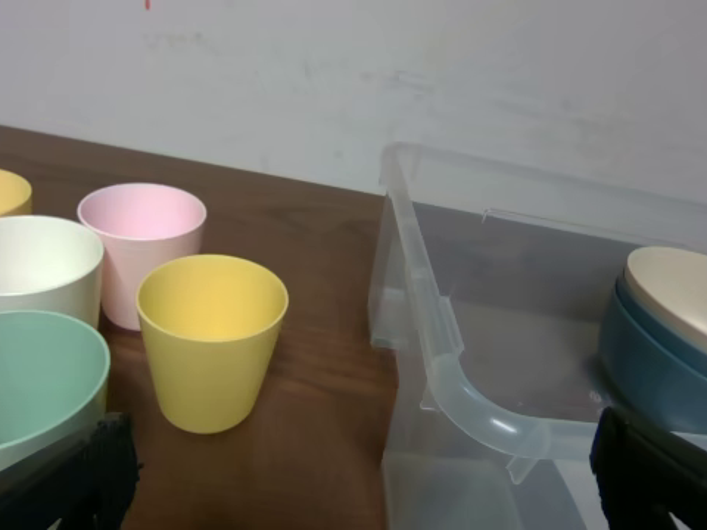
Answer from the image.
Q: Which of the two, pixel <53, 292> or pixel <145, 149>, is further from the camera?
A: Pixel <145, 149>
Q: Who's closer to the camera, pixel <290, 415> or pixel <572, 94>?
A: Pixel <290, 415>
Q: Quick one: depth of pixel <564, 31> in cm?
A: Approx. 51.8 cm
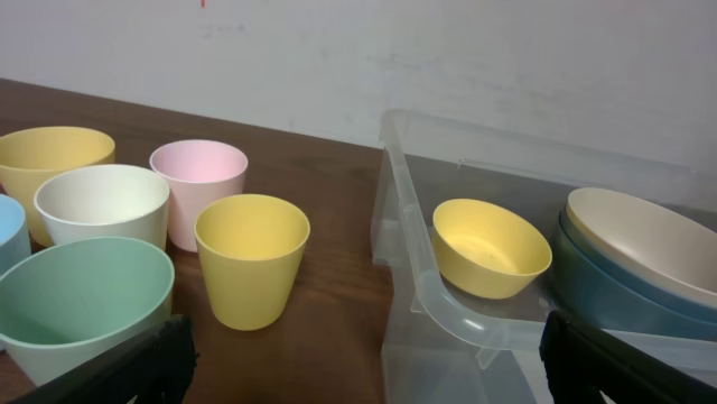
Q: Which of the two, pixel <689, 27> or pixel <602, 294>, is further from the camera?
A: Pixel <689, 27>
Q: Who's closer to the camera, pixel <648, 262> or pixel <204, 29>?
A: Pixel <648, 262>
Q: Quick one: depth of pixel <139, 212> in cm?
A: Approx. 28.7 cm
